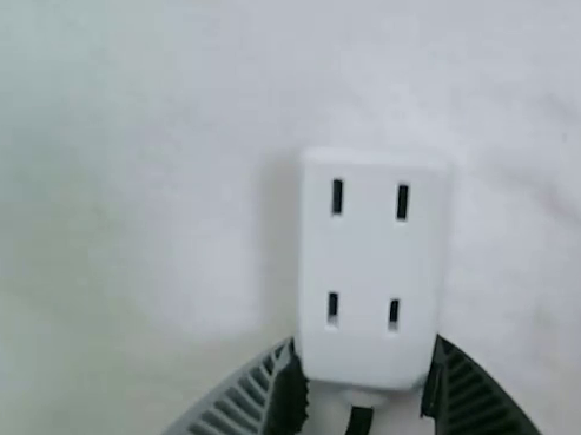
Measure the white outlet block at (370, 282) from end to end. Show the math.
Real size ≈ 4.8 cm
Endpoints: (366, 388), (377, 153)
Size in pixels = √((377 − 366)² + (388 − 153)²) = 235 px
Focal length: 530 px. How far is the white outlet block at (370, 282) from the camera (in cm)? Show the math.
Distance from the camera = focal length × real size / size in pixels = 530 × 4.8 / 235 = 10.8 cm
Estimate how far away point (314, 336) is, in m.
0.109
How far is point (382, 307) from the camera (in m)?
0.105
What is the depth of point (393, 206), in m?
0.098
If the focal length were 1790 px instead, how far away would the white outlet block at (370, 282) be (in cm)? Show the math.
Distance from the camera = focal length × real size / size in pixels = 1790 × 4.8 / 235 = 36.6 cm
